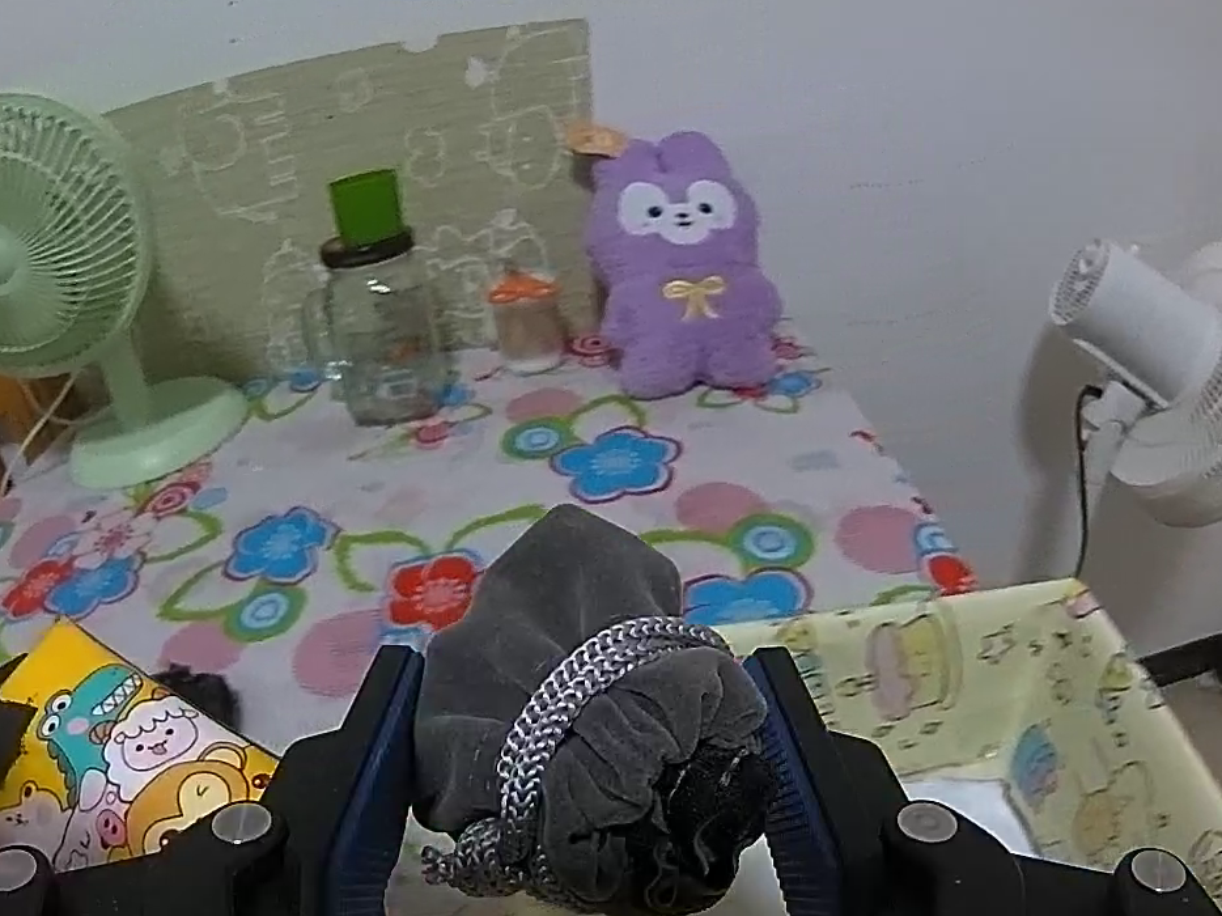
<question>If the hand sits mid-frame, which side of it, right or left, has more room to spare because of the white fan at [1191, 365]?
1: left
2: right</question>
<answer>1</answer>
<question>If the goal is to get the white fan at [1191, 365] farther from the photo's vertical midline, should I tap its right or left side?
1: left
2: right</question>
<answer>1</answer>
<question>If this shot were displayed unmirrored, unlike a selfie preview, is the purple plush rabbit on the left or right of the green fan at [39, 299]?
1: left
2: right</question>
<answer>2</answer>
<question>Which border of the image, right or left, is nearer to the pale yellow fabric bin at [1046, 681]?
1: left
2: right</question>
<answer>2</answer>
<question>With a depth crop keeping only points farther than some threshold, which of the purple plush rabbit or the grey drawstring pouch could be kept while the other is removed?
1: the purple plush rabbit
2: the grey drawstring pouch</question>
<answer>1</answer>
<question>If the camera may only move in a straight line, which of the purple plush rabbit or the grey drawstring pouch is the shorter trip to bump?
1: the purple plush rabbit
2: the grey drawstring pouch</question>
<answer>2</answer>
